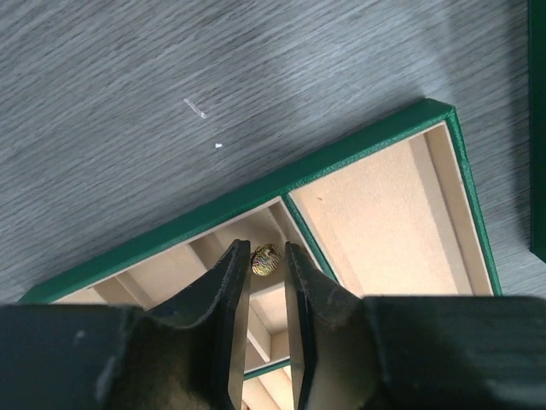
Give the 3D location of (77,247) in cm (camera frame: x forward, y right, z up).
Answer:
(16.6, -9.8, -2.0)

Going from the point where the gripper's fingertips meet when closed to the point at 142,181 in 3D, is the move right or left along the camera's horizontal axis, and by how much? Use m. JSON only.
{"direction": "left", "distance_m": 0.056}

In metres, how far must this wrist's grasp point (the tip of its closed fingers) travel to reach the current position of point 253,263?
0.014

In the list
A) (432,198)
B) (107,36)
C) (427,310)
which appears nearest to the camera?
(427,310)

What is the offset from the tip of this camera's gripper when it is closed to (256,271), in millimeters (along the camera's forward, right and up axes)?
(7, -5, -12)

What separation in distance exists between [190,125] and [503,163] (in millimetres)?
139

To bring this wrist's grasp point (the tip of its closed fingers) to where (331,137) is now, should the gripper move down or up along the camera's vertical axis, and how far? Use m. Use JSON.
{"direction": "up", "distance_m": 0.048}

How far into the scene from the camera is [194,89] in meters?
0.134

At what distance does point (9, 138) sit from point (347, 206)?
15.0 cm

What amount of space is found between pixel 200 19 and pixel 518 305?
0.429ft

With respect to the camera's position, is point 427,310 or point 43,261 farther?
point 43,261

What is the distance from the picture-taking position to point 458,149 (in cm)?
12.2

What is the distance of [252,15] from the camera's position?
123 millimetres

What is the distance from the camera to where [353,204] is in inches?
5.98

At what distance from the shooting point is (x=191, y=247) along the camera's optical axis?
0.487ft

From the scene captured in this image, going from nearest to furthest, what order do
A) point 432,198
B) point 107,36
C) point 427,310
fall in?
point 427,310
point 107,36
point 432,198

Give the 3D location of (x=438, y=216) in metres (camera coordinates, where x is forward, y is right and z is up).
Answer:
(0.154, 0.076, -0.004)

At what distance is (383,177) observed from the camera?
0.146 meters

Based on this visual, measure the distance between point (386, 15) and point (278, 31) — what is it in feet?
0.133

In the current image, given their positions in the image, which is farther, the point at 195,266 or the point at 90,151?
the point at 195,266

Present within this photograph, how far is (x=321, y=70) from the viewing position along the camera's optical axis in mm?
131

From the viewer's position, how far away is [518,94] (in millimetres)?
135

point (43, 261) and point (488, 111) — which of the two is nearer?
point (488, 111)

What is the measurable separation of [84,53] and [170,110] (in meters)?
0.038

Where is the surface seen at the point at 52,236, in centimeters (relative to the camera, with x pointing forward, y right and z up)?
(16.3, -10.9, -1.4)

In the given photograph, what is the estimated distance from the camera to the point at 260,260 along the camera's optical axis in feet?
0.516

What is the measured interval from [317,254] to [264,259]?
2.8 centimetres
